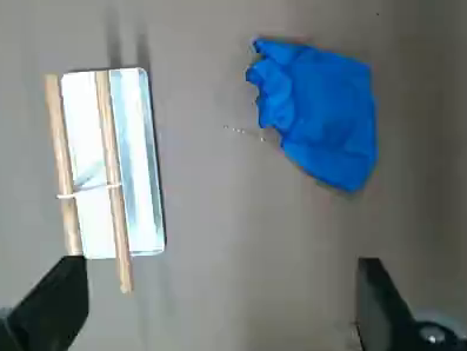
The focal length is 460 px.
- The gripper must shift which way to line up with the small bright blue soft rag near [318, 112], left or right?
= right
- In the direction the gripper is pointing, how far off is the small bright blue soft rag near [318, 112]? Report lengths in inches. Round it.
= 16
